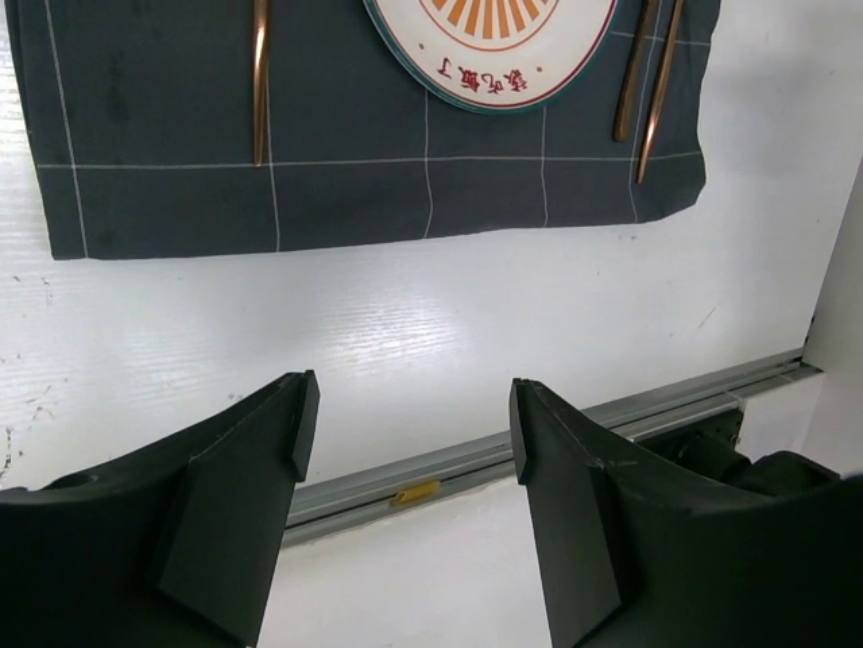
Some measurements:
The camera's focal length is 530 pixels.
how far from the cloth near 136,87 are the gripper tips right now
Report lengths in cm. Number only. 22.2
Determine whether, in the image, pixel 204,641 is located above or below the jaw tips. below
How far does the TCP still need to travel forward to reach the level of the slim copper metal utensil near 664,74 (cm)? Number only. 33.8
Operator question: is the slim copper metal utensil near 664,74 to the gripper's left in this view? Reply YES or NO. NO
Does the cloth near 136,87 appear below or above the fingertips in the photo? above
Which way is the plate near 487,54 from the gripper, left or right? right
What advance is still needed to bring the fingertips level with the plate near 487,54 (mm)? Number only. 266
